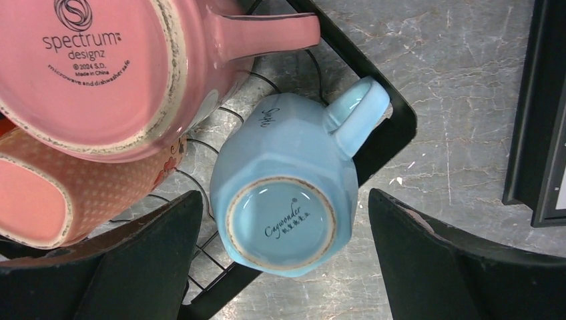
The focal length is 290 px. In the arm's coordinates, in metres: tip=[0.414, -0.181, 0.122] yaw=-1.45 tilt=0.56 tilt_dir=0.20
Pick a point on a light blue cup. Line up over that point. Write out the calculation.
Light blue cup: at (284, 181)
Spot straight below the gripper: (283, 196)
Gap right in the picture ≈ 0.003 m
Gap up in the picture ≈ 0.021 m
Picture right, in the arm's axes = (cos(yaw), sin(yaw)) = (cos(-1.45), sin(-1.45)) = (0.121, -0.993)
Picture up, in the arm's axes = (-sin(yaw), cos(yaw)) = (0.993, 0.121)
Move = gap right × picture right + gap up × picture up = 0.003 × (0.121, -0.993) + 0.021 × (0.993, 0.121) = (0.021, 0.000) m
Goal = tip + move = (0.414, -0.181) + (0.021, 0.000) = (0.435, -0.181) m
Length of the move = √(0.021² + 0.000²) = 0.021 m
Lined up before moving (within 0.02 m)? 0.021 ≥ 0.02, so no
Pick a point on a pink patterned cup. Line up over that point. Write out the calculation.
Pink patterned cup: at (65, 193)
Spot straight below the gripper: (283, 196)
Gap right in the picture ≈ -0.099 m
Gap up in the picture ≈ 0.010 m
Picture right, in the arm's axes = (cos(yaw), sin(yaw)) = (cos(-1.45), sin(-1.45)) = (0.121, -0.993)
Picture up, in the arm's axes = (-sin(yaw), cos(yaw)) = (0.993, 0.121)
Move = gap right × picture right + gap up × picture up = -0.099 × (0.121, -0.993) + 0.010 × (0.993, 0.121) = (-0.002, 0.100) m
Goal = tip + move = (0.414, -0.181) + (-0.002, 0.100) = (0.412, -0.081) m
Length of the move = √((-0.002)² + 0.100²) = 0.100 m
Lined up before moving (within 0.02 m)? 0.100 ≥ 0.02, so no
